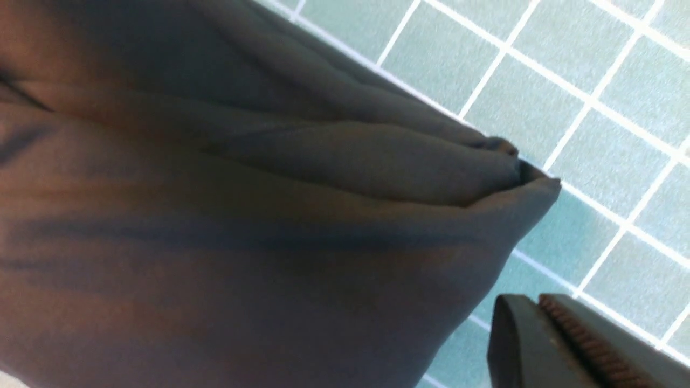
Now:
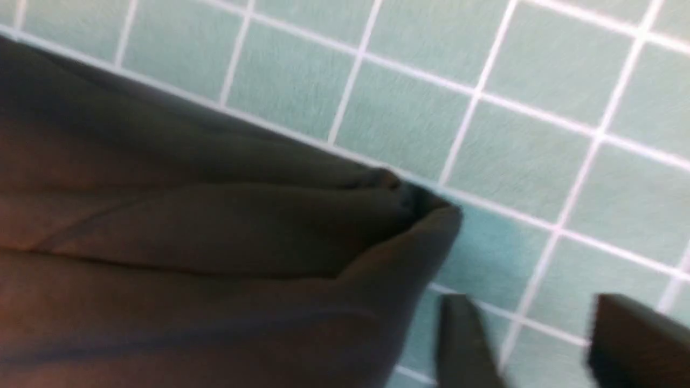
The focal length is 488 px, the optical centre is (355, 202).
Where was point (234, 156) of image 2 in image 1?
[382, 107]
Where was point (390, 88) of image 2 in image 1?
[522, 81]
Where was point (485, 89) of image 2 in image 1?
[598, 99]
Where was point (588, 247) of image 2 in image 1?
[648, 244]
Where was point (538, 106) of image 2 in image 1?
[636, 123]
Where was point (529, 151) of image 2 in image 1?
[620, 156]
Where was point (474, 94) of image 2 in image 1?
[589, 101]
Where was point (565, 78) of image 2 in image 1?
[662, 106]
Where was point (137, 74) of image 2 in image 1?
[310, 22]
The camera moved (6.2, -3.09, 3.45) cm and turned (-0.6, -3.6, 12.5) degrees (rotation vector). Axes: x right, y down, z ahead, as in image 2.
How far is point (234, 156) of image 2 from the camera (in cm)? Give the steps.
Match in image 1: (382, 107)
Lens distortion: small
Corrected for the turn = (382, 107) rotated by (0.6, 3.6, -12.5) degrees = (391, 94)
Parallax in x = 391 - 234 = 157 px
Pixels from centre = 391 - 355 = 36 px
Depth = (focal length · move right - pixels from centre · move ahead) / parallax = (488 · 6.2 - 36 · 3.45) / 157 = (3025.6 - 124.2) / 157 = 2901.4 / 157 = 18.5 cm
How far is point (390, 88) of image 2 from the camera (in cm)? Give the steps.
Match in image 1: (522, 81)
Lens distortion: small
Corrected for the turn = (522, 81) rotated by (0.6, 3.6, -12.5) degrees = (526, 35)
Parallax in x = 526 - 390 = 136 px
Pixels from centre = 526 - 355 = 171 px
Depth = (focal length · move right - pixels from centre · move ahead) / parallax = (488 · 6.2 - 171 · 3.45) / 136 = (3025.6 - 589.95) / 136 = 2435.65 / 136 = 17.9 cm
